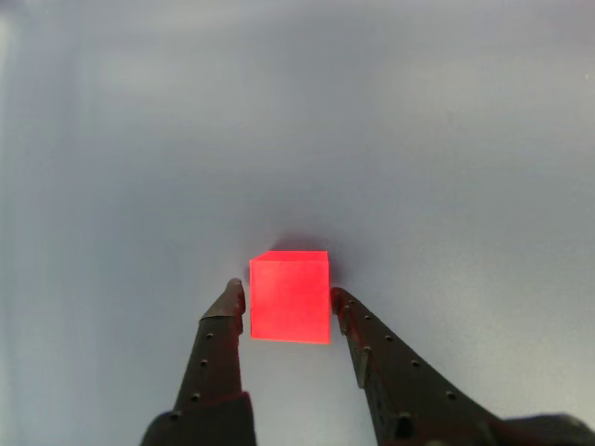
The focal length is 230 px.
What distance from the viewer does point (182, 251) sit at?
0.15 meters

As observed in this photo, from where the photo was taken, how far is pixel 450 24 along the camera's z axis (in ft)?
0.42

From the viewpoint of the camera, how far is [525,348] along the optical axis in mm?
138

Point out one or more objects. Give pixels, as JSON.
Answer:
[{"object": "red cube", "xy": [291, 297]}]

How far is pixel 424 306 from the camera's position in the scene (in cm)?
14.0

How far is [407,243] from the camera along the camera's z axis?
138 millimetres

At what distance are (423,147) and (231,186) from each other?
0.12 m

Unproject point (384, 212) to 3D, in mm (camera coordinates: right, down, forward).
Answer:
(56, -6, 137)

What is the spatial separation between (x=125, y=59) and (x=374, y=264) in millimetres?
199

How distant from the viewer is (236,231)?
0.14m

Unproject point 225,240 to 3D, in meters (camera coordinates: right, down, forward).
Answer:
(-0.041, 0.011, 0.144)

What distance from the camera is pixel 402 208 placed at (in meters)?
0.14

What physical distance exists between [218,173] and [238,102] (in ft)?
0.15

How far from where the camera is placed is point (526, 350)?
138mm

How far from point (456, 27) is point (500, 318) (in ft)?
0.57
